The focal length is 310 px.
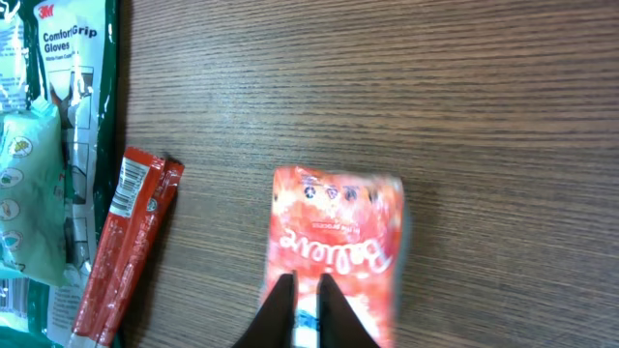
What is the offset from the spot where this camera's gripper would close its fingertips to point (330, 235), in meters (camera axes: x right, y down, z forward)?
(0.009, -0.012, 0.020)

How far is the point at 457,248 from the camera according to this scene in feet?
0.437

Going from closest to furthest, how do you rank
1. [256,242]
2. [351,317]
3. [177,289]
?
[351,317] < [256,242] < [177,289]

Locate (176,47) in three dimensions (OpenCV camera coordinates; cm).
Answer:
(-7.7, -7.5, 18.5)

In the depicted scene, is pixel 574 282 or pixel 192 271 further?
pixel 192 271

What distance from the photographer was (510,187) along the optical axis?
125mm

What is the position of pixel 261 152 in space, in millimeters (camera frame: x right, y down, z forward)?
(-24, -11, 166)

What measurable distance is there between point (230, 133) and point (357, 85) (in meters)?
0.073

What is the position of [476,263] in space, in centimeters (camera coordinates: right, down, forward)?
(7.1, 3.8, 13.1)

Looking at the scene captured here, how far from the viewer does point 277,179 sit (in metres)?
0.127

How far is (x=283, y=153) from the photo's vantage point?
162mm

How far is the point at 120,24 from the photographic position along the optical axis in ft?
0.661

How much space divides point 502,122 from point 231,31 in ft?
0.460

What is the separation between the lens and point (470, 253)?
13.1 centimetres

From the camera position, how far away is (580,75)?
11.5 cm

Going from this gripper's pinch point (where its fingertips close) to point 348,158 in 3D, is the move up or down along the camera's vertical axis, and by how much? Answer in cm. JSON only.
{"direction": "up", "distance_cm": 4.2}

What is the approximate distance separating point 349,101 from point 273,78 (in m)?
0.043

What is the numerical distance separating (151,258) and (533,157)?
8.35 inches

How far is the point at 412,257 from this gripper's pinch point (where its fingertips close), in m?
0.066

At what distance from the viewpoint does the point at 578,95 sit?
116mm

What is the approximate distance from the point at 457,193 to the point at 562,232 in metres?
0.039

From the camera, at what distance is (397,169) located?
5.56 inches

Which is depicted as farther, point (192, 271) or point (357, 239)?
point (192, 271)

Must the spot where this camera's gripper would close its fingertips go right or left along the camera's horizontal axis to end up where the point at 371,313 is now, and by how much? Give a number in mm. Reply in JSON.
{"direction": "right", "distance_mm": 24}

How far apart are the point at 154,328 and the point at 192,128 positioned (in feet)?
0.433

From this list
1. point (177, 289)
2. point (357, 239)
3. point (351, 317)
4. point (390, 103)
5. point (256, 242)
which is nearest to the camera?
point (351, 317)

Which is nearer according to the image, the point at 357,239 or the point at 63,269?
the point at 357,239
